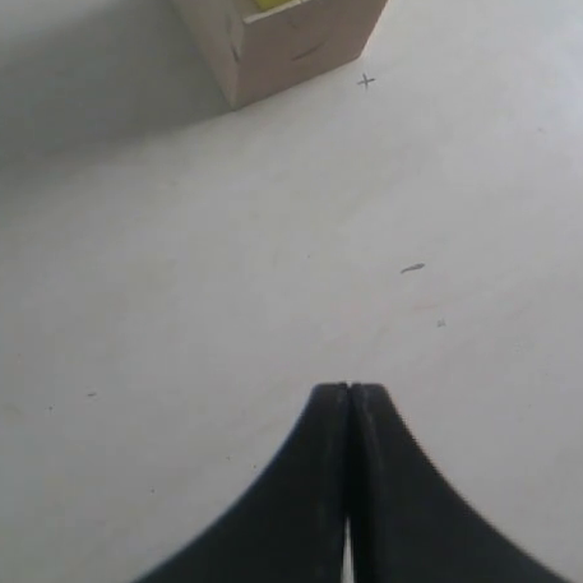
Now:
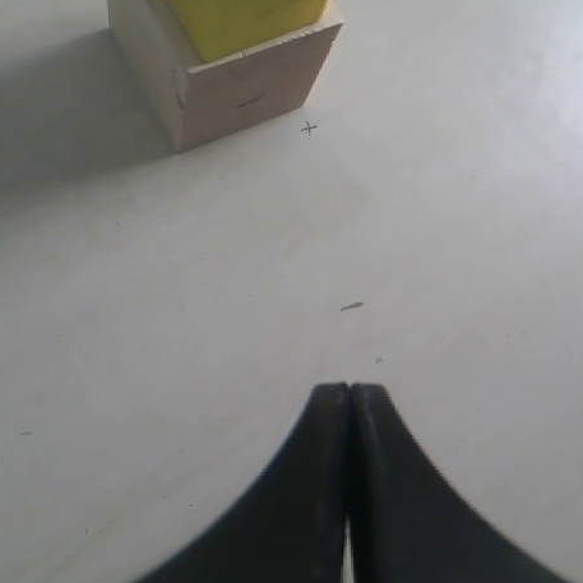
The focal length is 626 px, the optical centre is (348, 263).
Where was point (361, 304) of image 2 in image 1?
[422, 265]
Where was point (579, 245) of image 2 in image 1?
out of view
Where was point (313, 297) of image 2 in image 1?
[372, 259]
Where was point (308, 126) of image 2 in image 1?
[365, 79]
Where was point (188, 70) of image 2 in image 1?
[244, 20]
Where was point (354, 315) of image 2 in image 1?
[414, 277]
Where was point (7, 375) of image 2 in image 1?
[71, 336]
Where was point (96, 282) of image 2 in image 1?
[155, 243]
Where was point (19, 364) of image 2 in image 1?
[83, 325]
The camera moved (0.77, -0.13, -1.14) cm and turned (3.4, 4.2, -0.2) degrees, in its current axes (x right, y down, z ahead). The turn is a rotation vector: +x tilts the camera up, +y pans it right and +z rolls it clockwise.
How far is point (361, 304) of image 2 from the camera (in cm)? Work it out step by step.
In image 1: (422, 265)
Lens distortion: small
Without the rotation = (422, 265) rotated by (-3.4, -4.2, 0.2) degrees = (376, 302)
Shift in x = 376 - 361 = 15 px
Pixels from centre = 376 - 348 = 28 px
Depth = (focal length · move right - pixels from centre · move ahead) / shift = (626 · 0.77 - 28 · (-1.14)) / 15 = (482.02 - (-31.92)) / 15 = 513.94 / 15 = 34.3 cm
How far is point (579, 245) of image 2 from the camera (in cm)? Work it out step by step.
In image 1: out of view, so can't triangulate
Depth by eye ≈ 39.7 cm
